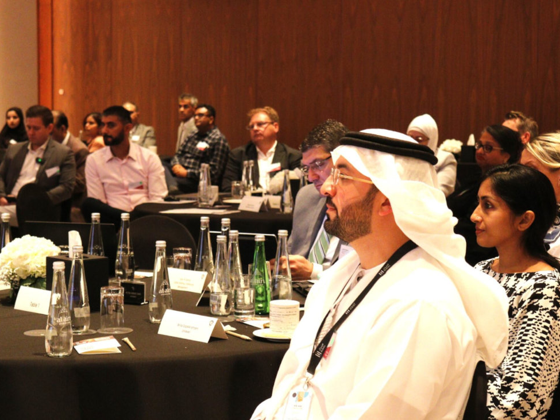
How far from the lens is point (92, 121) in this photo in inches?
413

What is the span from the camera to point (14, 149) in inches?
288

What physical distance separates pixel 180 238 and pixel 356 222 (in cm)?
218

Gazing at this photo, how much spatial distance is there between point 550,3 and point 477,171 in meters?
2.56

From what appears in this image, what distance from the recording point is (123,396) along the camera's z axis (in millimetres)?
2163

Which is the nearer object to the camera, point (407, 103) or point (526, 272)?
point (526, 272)

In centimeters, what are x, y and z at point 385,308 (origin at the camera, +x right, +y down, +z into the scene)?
(22, 21, 166)

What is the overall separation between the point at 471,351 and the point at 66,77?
451 inches

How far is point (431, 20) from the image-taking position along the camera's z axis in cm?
939

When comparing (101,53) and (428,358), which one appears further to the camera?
(101,53)

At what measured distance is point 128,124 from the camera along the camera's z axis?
6797 millimetres

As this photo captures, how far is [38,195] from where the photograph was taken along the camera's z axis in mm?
5750

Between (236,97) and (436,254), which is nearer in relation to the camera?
(436,254)

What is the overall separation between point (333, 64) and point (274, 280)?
7.84 metres

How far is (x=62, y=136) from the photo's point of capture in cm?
871

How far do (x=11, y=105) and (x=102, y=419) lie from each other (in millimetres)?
10452

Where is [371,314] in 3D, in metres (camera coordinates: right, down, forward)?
(0.20, 0.22, 1.69)

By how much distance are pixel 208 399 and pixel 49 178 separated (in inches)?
207

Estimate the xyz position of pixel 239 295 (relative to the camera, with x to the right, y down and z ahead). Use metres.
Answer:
(-0.14, 0.29, 2.70)

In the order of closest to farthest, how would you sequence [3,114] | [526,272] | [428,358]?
[428,358] < [526,272] < [3,114]

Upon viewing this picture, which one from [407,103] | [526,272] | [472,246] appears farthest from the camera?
[407,103]

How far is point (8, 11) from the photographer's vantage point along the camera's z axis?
11.6 metres

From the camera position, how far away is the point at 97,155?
6788 mm
